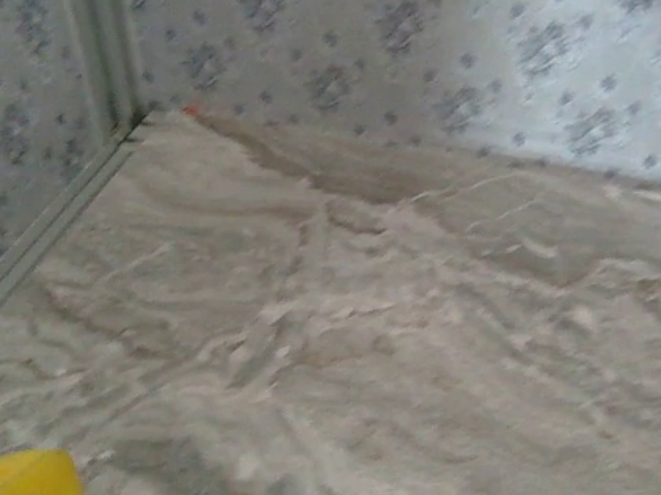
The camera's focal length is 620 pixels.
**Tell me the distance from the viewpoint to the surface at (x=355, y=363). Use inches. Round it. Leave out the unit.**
14

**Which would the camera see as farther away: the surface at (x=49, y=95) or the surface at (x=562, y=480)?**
surface at (x=49, y=95)

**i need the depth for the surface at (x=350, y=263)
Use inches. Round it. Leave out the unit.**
17

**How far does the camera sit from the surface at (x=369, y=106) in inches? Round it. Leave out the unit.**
22

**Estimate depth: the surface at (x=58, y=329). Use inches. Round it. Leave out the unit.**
15

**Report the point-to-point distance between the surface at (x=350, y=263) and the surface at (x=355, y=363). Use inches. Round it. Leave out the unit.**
3

